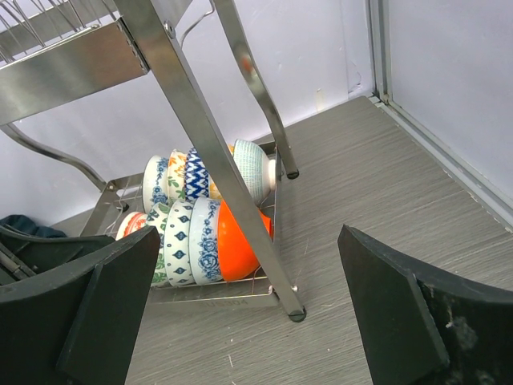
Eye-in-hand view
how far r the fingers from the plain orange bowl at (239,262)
~22.5 cm
